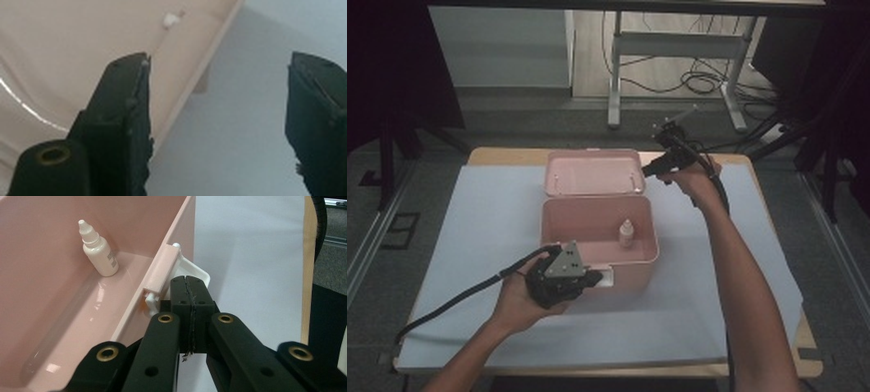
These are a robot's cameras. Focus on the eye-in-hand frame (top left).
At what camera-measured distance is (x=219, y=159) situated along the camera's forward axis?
0.800ft

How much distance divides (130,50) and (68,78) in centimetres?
2.8

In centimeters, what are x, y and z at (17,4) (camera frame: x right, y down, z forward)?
(-6.8, -4.1, 17.9)

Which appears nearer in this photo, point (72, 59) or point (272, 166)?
point (72, 59)

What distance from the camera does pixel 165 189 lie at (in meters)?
0.242

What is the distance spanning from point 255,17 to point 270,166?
0.311 ft

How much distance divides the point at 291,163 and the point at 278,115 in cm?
2.8

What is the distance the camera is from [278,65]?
255 millimetres

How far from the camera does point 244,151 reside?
24.4cm

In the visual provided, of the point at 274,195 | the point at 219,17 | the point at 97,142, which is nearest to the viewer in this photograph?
the point at 97,142

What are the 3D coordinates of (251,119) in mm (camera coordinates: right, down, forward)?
(47, 13, 248)

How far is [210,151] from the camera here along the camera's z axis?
24.6cm

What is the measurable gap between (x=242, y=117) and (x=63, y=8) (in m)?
0.126

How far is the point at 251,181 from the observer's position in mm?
240

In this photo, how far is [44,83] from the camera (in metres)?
0.169

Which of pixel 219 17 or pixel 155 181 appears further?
pixel 155 181

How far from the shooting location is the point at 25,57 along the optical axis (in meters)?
0.172

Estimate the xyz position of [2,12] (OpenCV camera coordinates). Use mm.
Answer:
(-74, -38, 178)

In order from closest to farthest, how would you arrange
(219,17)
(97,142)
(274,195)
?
1. (97,142)
2. (219,17)
3. (274,195)

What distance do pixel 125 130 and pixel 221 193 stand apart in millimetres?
177

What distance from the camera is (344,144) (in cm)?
7.4

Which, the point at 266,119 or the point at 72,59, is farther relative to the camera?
the point at 266,119

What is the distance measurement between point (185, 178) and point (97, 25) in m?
0.111
